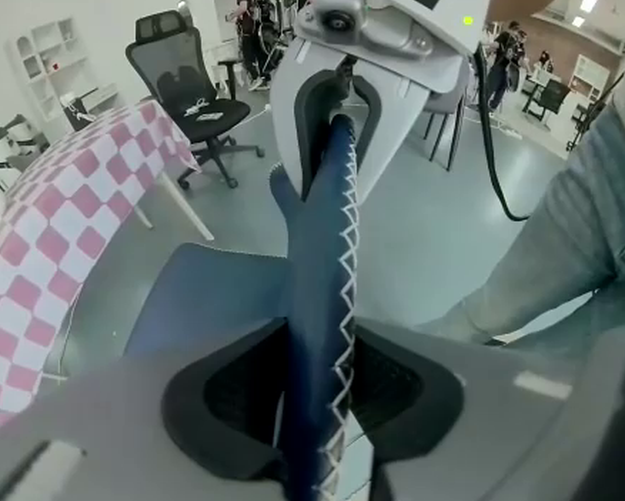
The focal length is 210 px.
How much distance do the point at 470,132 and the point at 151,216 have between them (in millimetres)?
2856

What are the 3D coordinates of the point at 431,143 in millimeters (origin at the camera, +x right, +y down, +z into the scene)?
(1017, -873, 1528)

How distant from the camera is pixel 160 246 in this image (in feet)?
3.674

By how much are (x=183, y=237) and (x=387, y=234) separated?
114.7 cm

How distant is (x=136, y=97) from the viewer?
2.083 meters

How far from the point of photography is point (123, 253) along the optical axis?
3.607ft

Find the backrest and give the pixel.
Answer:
(327, 269)

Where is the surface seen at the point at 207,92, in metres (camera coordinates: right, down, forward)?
(-0.768, -1.123, 1.195)

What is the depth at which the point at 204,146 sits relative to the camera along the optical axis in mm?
1525

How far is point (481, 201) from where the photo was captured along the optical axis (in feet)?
3.880

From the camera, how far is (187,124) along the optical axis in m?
1.077

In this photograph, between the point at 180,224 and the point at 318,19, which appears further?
the point at 180,224

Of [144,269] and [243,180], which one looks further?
[243,180]

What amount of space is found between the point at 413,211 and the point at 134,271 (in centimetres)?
164.0

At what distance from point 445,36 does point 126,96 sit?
392.7 cm

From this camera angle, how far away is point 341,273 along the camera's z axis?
0.329ft

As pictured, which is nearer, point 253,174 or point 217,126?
point 217,126

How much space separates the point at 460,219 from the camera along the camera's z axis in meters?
1.118
